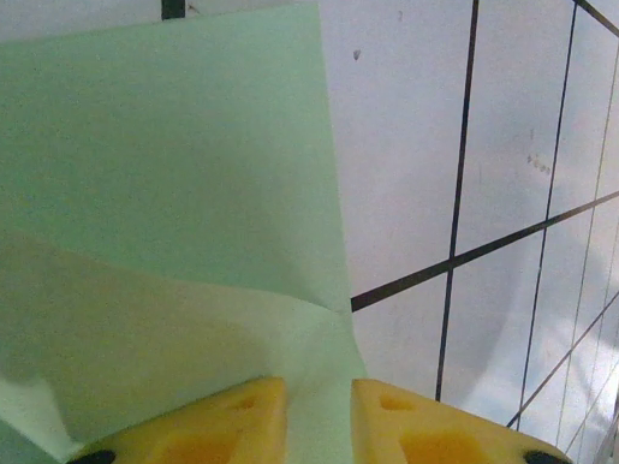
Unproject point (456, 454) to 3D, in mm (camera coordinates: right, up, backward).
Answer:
(22, -33, -71)

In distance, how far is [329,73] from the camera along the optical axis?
0.311 ft

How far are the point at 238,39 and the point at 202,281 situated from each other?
4.0cm

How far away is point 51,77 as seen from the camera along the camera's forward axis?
58mm

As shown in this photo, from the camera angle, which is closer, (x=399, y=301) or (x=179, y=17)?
(x=179, y=17)

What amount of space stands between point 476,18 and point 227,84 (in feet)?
0.31

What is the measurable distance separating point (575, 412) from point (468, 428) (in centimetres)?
37.4

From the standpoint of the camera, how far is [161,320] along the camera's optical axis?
75 mm

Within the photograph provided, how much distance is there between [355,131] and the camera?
0.10 m

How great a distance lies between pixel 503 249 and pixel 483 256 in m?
0.02

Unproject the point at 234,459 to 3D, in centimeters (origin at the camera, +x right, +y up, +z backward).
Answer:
(-1.0, -3.0, -6.2)

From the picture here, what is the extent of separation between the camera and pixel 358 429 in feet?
0.26

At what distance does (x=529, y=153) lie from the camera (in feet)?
0.63

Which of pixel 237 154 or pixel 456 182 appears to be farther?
pixel 456 182

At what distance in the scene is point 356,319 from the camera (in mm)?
117

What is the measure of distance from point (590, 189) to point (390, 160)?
0.741 feet

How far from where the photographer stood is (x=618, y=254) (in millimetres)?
402

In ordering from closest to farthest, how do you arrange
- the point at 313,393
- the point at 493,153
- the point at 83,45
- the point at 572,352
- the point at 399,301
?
1. the point at 83,45
2. the point at 313,393
3. the point at 399,301
4. the point at 493,153
5. the point at 572,352

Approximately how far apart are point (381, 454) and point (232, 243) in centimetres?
4.1

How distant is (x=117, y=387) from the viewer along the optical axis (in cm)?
7.1

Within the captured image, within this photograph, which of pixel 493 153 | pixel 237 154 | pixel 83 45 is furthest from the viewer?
pixel 493 153

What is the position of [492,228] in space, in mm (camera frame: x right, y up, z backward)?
(67, 1, -174)

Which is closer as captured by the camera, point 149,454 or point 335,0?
point 149,454
